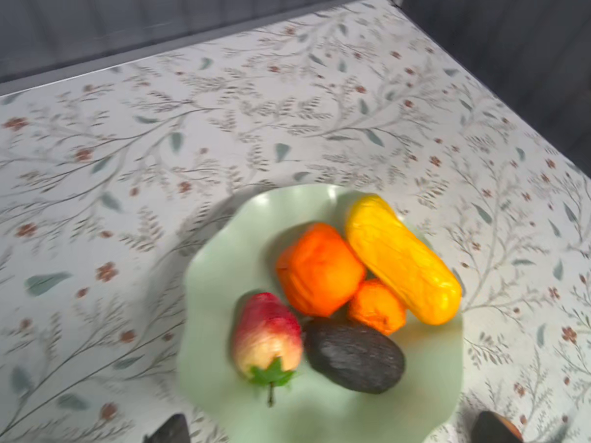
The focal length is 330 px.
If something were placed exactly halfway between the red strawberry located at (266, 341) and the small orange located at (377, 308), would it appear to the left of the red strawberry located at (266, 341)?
no
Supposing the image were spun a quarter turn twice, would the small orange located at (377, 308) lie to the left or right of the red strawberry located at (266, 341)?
left
